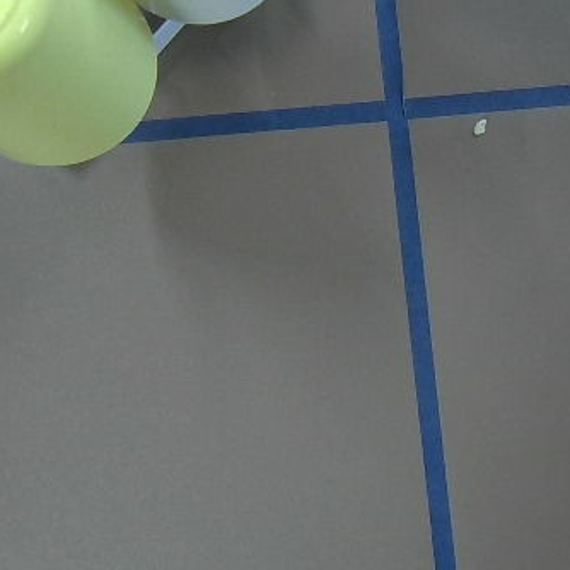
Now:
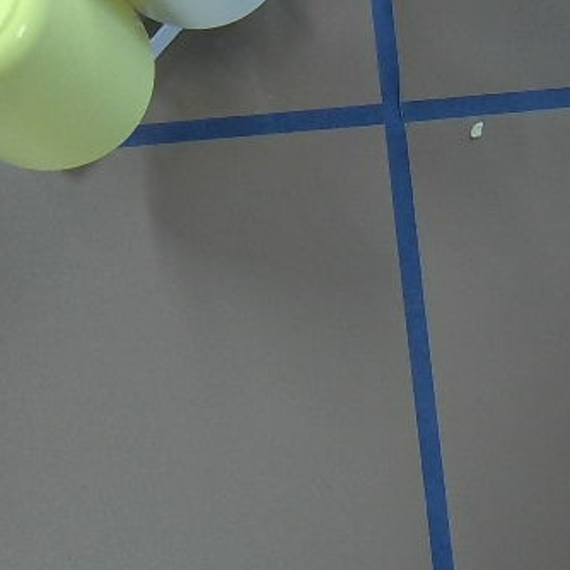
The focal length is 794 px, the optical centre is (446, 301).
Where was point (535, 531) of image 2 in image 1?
[537, 530]
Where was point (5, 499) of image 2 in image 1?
[7, 496]
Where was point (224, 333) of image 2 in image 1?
[226, 330]
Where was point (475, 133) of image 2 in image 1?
[478, 131]
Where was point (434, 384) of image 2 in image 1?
[436, 382]
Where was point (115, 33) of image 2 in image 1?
[117, 28]
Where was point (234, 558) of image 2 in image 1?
[236, 556]
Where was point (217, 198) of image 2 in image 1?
[219, 195]
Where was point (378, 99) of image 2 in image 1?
[381, 96]
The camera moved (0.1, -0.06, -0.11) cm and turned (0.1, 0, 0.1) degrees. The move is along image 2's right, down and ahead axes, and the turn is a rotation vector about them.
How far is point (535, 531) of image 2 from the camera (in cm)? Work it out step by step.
In image 1: (537, 530)
Lens distortion: small
Corrected for the turn = (537, 530) rotated by (-0.1, 0, -0.1) degrees = (537, 531)
Parallax in x = 537 − 535 = 2 px, too small to triangulate
Depth by eye ≈ 38.2 cm
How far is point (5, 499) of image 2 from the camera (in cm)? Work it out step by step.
In image 1: (7, 496)
Lens distortion: small
Corrected for the turn = (7, 496) rotated by (-0.1, 0, -0.1) degrees = (7, 498)
Parallax in x = 7 − 5 = 2 px, too small to triangulate
Depth by eye ≈ 36.0 cm
